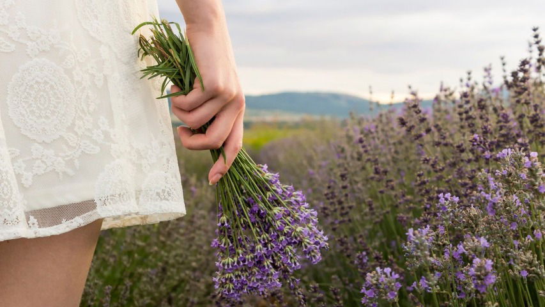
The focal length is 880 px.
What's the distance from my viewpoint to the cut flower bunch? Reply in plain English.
Close to 100.9 centimeters.

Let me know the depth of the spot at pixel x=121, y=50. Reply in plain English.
89.0 centimeters from the camera.

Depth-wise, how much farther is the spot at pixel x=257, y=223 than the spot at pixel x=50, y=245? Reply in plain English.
About 16.8 centimeters further away.

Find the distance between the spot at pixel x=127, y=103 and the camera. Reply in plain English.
Its depth is about 88.5 centimeters.

